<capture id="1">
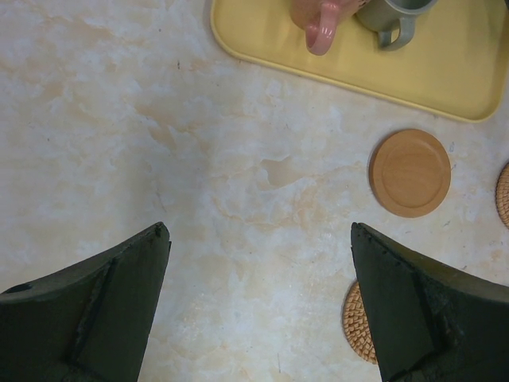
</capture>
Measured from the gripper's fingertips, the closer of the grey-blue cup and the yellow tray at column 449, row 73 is the grey-blue cup.
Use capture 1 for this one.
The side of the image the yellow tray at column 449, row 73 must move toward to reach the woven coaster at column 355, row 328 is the left.
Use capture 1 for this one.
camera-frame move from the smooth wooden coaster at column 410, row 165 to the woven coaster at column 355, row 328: 2.2 inches left, 6.5 inches down and 0.1 inches back
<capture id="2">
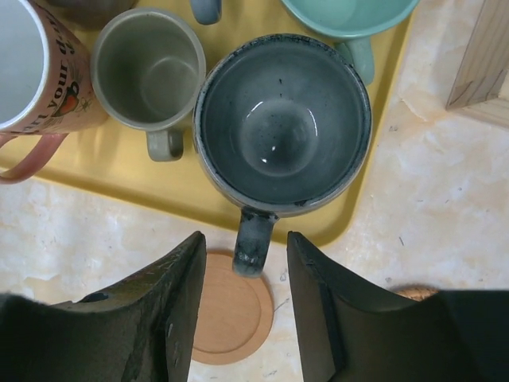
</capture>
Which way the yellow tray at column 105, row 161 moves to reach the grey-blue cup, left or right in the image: right.
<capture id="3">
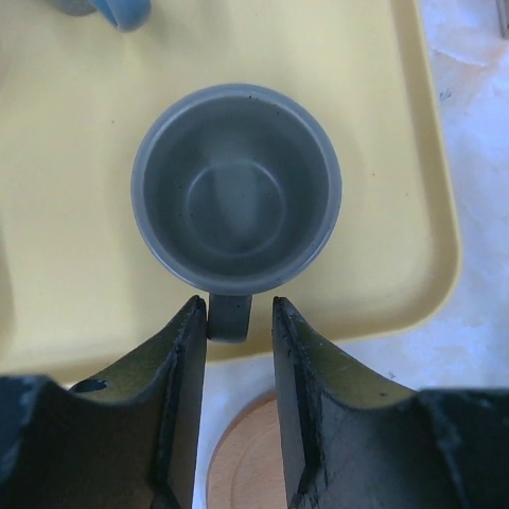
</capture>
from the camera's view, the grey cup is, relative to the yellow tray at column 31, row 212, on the right.
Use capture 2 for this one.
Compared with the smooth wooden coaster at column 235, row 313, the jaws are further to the right in the image.
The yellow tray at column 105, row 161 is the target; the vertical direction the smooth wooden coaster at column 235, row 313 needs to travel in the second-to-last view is up.
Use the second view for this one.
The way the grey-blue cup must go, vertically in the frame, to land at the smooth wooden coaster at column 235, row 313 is down.
